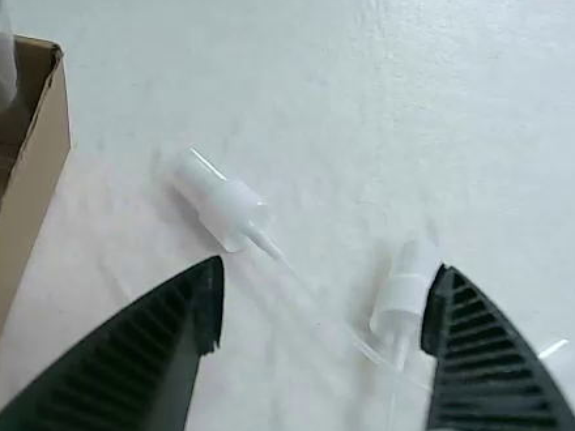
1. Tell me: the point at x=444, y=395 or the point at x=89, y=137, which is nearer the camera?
The point at x=444, y=395.
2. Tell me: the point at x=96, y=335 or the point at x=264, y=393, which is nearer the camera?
The point at x=96, y=335.
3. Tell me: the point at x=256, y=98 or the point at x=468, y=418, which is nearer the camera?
The point at x=468, y=418.
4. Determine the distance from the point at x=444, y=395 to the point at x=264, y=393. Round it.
0.11m.
